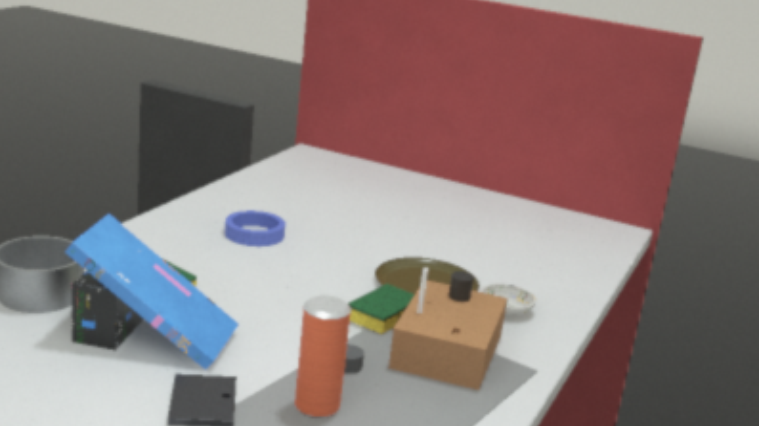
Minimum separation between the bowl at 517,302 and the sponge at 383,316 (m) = 0.096
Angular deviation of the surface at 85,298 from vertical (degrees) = 0
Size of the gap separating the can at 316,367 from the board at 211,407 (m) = 0.068
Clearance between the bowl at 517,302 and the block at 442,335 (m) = 0.048
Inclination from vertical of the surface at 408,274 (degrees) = 88
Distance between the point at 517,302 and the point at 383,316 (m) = 0.244
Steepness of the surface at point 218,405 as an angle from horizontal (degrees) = 1
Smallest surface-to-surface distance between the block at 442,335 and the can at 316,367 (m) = 0.111
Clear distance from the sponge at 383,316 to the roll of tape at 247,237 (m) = 0.242
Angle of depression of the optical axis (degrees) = 21
